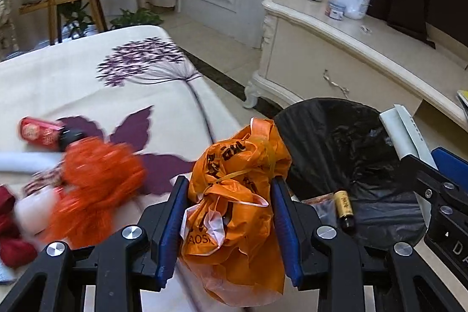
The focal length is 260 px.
In camera coordinates, the orange plastic bag at pixel 231,248 has a depth of 0.09 m.
In camera coordinates, the white paper roll at pixel 13,162 has a depth of 0.16 m.
Edge to edge, the orange plastic bag at pixel 231,248 spans 0.03 m.
